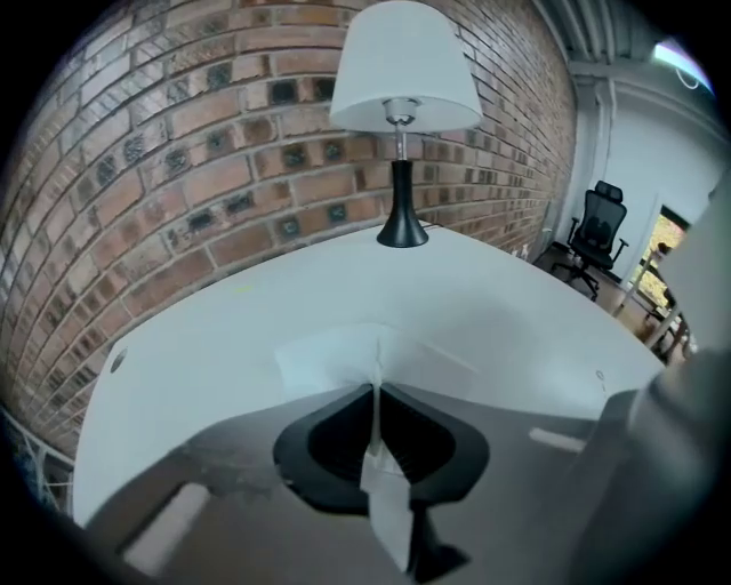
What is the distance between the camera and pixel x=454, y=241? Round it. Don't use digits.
Eleven inches.
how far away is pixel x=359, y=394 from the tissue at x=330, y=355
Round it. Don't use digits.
Two inches.
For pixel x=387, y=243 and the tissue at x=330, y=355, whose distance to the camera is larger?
Pixel x=387, y=243.
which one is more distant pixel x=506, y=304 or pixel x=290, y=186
Pixel x=290, y=186.
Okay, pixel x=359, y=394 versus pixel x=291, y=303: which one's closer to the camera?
Pixel x=359, y=394.
